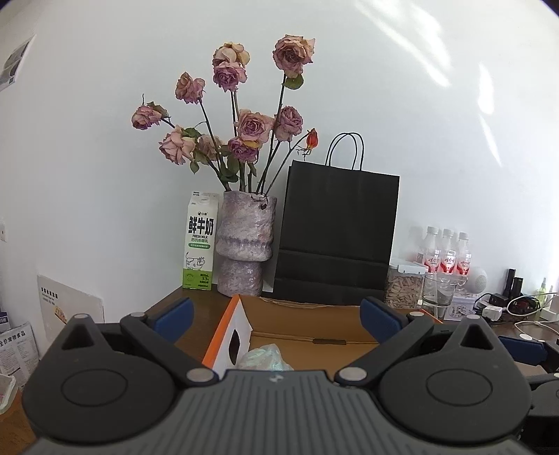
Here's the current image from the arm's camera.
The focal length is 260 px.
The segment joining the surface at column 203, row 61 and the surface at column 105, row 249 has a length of 68 cm.
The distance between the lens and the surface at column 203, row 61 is 66 cm.
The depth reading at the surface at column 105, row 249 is 73 cm.
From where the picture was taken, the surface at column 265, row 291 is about 66 cm away.
